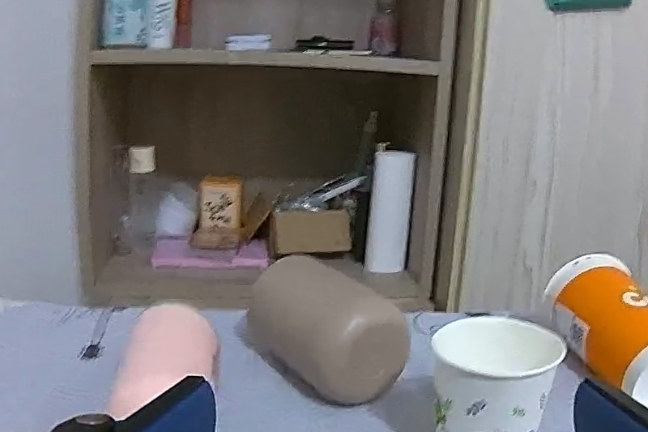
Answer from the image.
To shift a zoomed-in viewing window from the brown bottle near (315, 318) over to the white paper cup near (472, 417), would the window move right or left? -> Right.
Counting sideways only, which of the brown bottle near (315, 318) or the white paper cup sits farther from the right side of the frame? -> The brown bottle.
